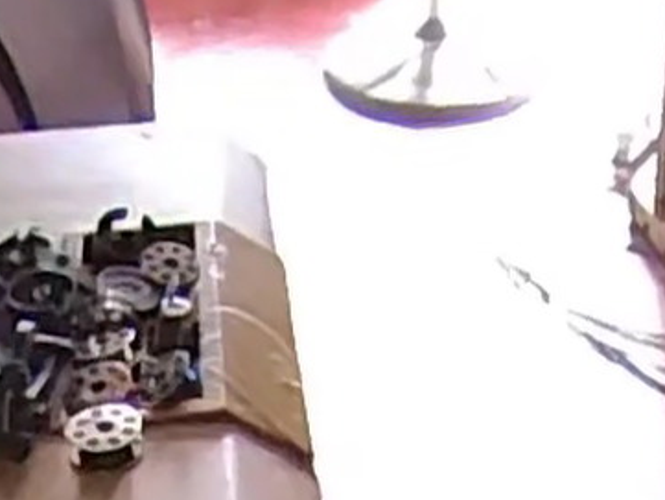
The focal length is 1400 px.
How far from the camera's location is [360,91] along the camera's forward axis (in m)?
2.554

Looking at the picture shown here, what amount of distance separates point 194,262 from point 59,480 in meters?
0.134

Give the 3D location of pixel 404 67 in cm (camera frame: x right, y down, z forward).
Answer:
(13.5, -34.3, 265.4)

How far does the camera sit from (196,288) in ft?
1.858

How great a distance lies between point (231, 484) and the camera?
467mm

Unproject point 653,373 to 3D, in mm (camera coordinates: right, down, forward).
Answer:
(446, 172, 1942)

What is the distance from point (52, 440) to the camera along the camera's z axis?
0.484 m

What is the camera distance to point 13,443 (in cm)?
48.0

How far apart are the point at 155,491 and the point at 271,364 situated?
9.5 centimetres

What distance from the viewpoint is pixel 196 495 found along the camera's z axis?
45.9cm

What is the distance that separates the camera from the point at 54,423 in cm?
49.3

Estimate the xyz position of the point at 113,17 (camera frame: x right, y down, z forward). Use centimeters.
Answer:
(-24.1, -25.4, 154.5)

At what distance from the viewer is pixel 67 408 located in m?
0.505

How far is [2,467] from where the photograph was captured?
18.71 inches
